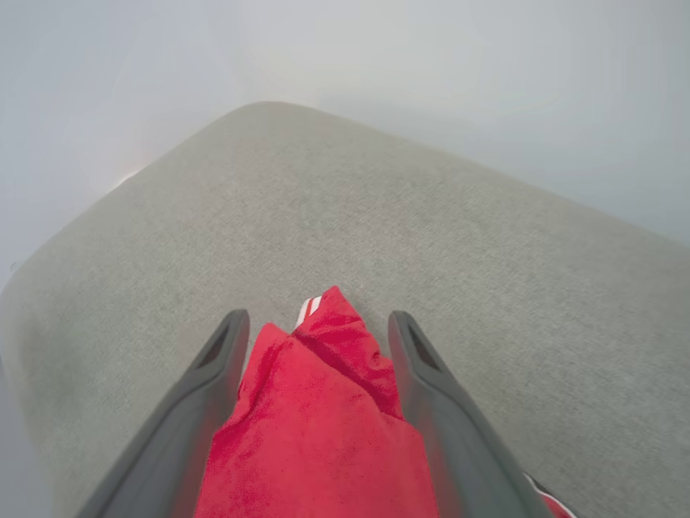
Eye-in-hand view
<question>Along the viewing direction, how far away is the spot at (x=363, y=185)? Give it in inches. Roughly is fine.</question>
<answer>15 inches</answer>
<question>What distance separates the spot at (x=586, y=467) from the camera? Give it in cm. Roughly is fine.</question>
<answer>20 centimeters</answer>
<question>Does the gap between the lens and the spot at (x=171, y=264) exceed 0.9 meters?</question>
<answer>nope</answer>
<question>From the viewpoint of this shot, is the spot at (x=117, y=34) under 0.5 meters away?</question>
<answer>nope</answer>
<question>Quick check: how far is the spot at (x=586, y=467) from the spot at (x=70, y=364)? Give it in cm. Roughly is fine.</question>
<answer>41 centimeters</answer>
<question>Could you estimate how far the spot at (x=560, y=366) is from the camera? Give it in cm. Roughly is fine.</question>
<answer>24 centimeters</answer>
